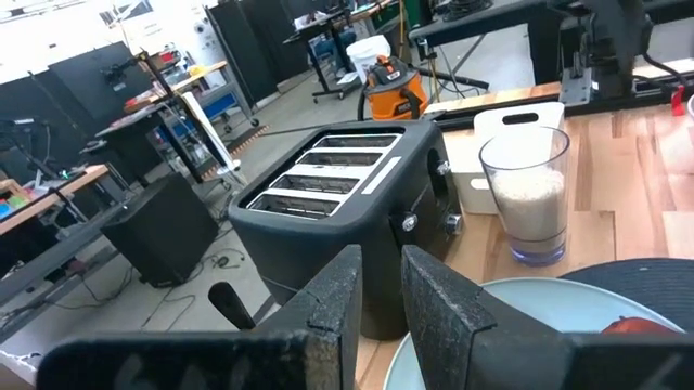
(1) Depth of pixel column 48, row 41 from the viewer? Answer in inches. A rough figure will do. Don't use digits.
Solution: one hundred thirty-nine inches
(2) What is the true 3D distance from pixel column 48, row 41 to pixel column 194, row 213? Answer in inches. A rough figure will do. Don't use digits.
Solution: one hundred nine inches
(3) closer to camera: pixel column 624, row 173 or pixel column 382, row 60?
Solution: pixel column 624, row 173
(4) What is the distance between the camera and pixel column 304, row 208? Answer in inches. A rough figure will do. Don't use digits.
Solution: sixteen inches
(5) From where this photo was taken, how far away is pixel column 633, row 35? Answer in inches. A rough figure will do. Don't use digits.
Solution: thirteen inches
